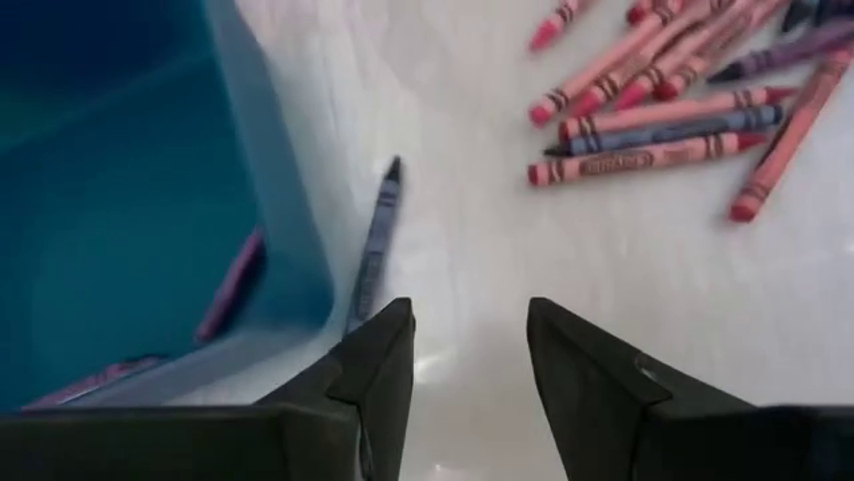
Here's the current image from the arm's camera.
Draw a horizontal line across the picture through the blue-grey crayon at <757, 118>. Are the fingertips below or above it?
below
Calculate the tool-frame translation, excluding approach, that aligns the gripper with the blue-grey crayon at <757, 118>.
11.9 cm right, 4.5 cm up
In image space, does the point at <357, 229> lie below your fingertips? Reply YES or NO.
NO
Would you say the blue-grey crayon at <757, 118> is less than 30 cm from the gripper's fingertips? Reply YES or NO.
YES
